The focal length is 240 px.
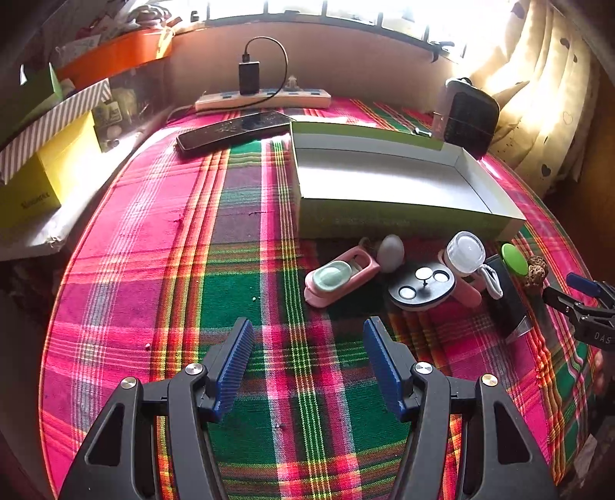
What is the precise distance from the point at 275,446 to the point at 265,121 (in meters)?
0.34

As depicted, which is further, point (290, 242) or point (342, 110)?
point (342, 110)

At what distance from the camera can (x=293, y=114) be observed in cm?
33.9

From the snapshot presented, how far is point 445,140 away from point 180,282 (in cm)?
40.2

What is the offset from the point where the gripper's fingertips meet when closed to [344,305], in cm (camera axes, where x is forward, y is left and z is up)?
(0.8, -2.2, 0.9)

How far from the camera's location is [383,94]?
48.3 cm

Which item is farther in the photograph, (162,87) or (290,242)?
(162,87)

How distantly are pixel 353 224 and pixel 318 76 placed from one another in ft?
1.67

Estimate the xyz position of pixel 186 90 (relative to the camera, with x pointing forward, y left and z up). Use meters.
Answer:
(0.420, 0.303, 0.426)

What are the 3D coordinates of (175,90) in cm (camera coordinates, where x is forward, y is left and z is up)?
(40.8, 33.2, 42.9)

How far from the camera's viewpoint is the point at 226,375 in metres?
0.08

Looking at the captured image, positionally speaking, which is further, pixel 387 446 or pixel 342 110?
pixel 342 110

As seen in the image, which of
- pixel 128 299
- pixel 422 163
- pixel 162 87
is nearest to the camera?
pixel 128 299

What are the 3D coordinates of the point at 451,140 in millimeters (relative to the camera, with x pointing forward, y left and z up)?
(294, -233, 195)

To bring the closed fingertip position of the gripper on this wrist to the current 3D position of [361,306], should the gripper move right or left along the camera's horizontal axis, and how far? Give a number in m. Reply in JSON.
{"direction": "right", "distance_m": 0.033}

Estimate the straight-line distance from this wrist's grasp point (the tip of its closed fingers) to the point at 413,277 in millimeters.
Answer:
71

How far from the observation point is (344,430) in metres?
0.09

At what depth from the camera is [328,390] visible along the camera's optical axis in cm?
10.7

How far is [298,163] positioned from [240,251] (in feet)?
0.40

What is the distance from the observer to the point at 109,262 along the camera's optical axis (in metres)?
0.14

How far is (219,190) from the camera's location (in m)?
0.20

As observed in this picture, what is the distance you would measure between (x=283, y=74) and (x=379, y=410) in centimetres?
62.8

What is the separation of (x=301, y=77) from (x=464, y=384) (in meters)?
0.62

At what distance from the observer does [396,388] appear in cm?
6.8

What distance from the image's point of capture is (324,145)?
0.25 m

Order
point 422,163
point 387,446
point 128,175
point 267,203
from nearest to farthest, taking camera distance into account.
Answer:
point 387,446, point 267,203, point 128,175, point 422,163

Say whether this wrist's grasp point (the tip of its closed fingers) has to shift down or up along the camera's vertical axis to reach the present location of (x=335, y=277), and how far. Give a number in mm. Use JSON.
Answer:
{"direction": "up", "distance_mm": 26}
